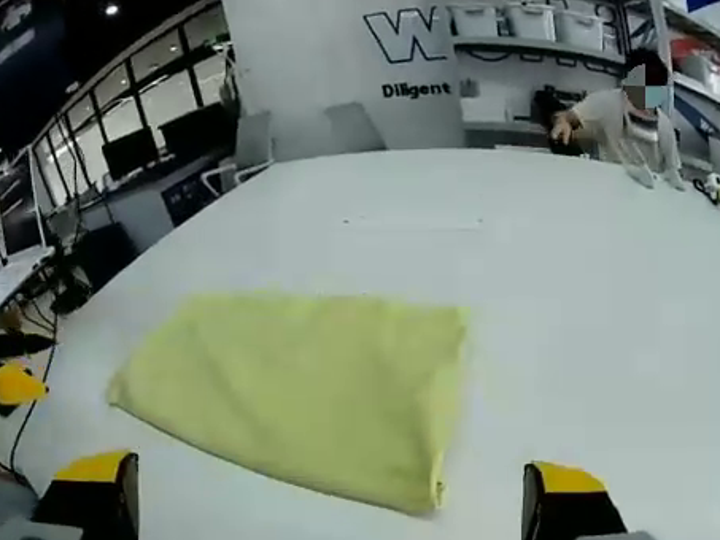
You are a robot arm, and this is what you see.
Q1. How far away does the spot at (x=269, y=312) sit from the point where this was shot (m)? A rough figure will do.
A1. I'd estimate 0.38 m.

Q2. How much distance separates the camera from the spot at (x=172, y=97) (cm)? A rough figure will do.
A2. Looks like 317 cm.

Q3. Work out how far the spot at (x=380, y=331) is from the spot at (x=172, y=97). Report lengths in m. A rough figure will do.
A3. About 4.20 m, straight-line.

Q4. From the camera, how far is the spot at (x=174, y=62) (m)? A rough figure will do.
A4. It's about 2.93 m away.

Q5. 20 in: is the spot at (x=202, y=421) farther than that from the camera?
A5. nope

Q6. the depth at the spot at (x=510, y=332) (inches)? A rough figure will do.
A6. Approximately 12 in.

